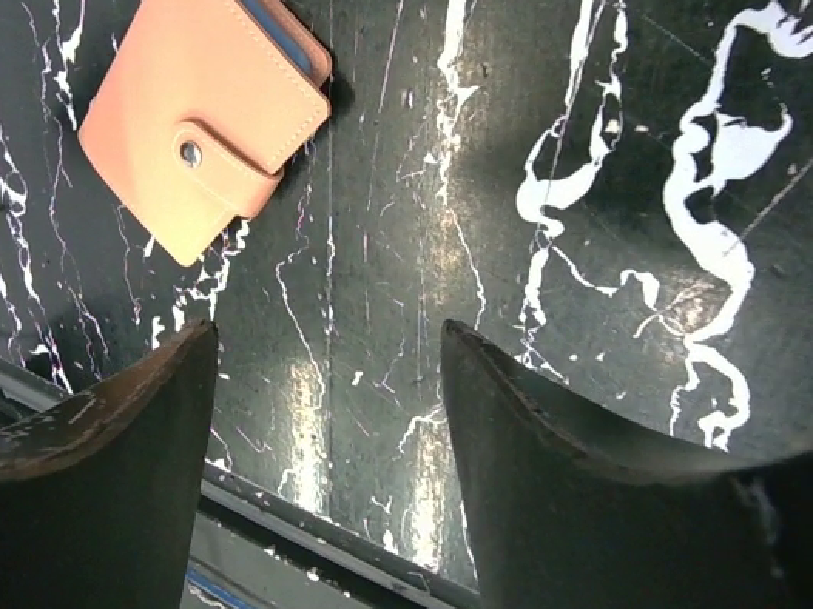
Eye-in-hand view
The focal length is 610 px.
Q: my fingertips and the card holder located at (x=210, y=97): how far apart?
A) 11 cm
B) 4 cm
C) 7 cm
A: A
